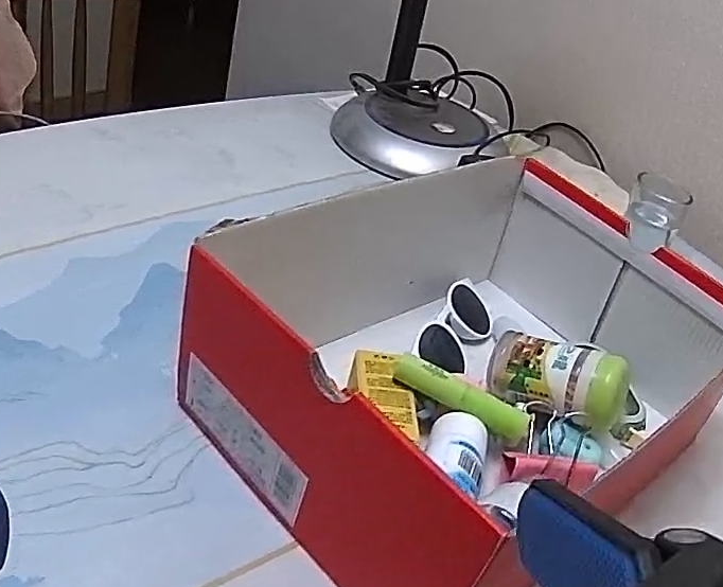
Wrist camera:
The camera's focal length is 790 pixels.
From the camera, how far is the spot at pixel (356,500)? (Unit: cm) roughly 33.2 cm
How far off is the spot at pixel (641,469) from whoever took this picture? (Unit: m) roughly 0.387 m
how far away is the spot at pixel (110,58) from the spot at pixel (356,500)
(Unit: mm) roughly 1079 mm
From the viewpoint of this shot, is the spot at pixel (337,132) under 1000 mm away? yes
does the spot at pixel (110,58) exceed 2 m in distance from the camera no
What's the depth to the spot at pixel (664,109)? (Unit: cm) roughly 80.2 cm
